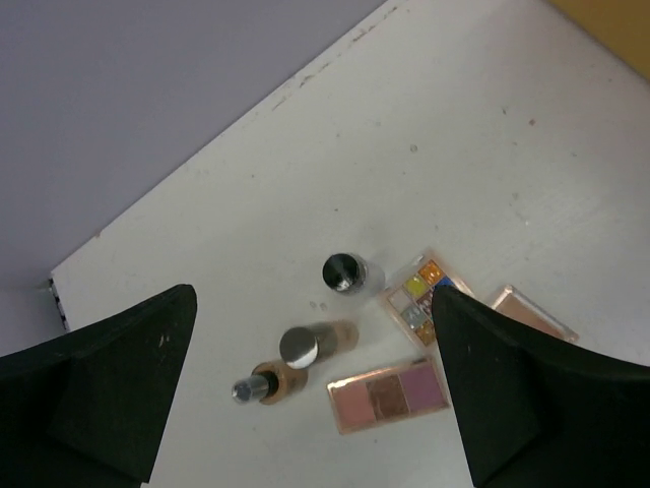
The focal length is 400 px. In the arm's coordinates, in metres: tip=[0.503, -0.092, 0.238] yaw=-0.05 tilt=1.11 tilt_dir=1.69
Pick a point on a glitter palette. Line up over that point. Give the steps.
Glitter palette: at (407, 299)
Spot straight below the gripper: (406, 314)
Offset right in the image ≈ 0.001 m
Offset up in the image ≈ 0.014 m
Image right, in the arm's axes = (cos(yaw), sin(yaw)) = (cos(-0.05), sin(-0.05)) = (0.999, -0.050)
Image up, in the arm's axes = (-sin(yaw), cos(yaw)) = (0.050, 0.999)
Move = offset right × image right + offset up × image up = 0.001 × (0.999, -0.050) + 0.014 × (0.050, 0.999) = (0.002, 0.014) m
New position = tip + move = (0.503, -0.092) + (0.002, 0.014) = (0.505, -0.078) m
Distance to move = √(0.002² + 0.014²) = 0.014 m
Lined up before the move (within 0.02 m)? 0.014 < 0.02, so yes
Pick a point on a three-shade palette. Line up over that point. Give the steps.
Three-shade palette: at (373, 399)
Spot straight below the gripper: (406, 314)
Offset right in the image ≈ -0.034 m
Offset up in the image ≈ -0.076 m
Image right, in the arm's axes = (cos(yaw), sin(yaw)) = (cos(-0.05), sin(-0.05)) = (0.999, -0.050)
Image up, in the arm's axes = (-sin(yaw), cos(yaw)) = (0.050, 0.999)
Move = offset right × image right + offset up × image up = -0.034 × (0.999, -0.050) + (-0.076) × (0.050, 0.999) = (-0.038, -0.074) m
New position = tip + move = (0.503, -0.092) + (-0.038, -0.074) = (0.465, -0.166) m
Distance to move = √((-0.038)² + (-0.074)²) = 0.083 m
Lined up before the move (within 0.02 m)? 0.083 ≥ 0.02, so no
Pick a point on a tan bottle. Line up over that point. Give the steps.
Tan bottle: at (271, 381)
Spot straight below the gripper: (406, 314)
Offset right in the image ≈ -0.106 m
Offset up in the image ≈ -0.055 m
Image right, in the arm's axes = (cos(yaw), sin(yaw)) = (cos(-0.05), sin(-0.05)) = (0.999, -0.050)
Image up, in the arm's axes = (-sin(yaw), cos(yaw)) = (0.050, 0.999)
Move = offset right × image right + offset up × image up = -0.106 × (0.999, -0.050) + (-0.055) × (0.050, 0.999) = (-0.109, -0.050) m
New position = tip + move = (0.503, -0.092) + (-0.109, -0.050) = (0.394, -0.142) m
Distance to move = √((-0.109)² + (-0.050)²) = 0.120 m
Lined up before the move (within 0.02 m)? 0.120 ≥ 0.02, so no
